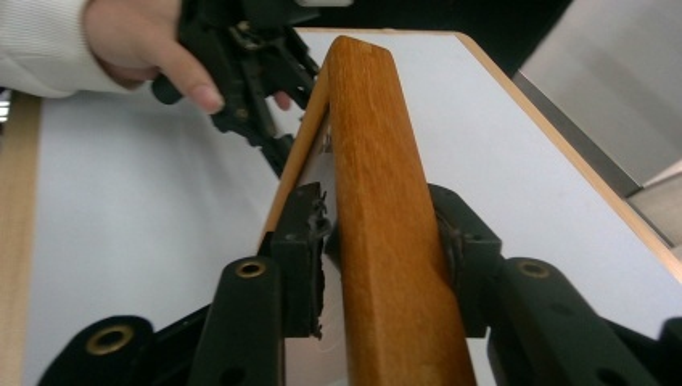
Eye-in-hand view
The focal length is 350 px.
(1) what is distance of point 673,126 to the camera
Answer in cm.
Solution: 137.7cm.
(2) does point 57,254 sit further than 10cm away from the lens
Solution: yes
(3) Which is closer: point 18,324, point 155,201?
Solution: Point 18,324.
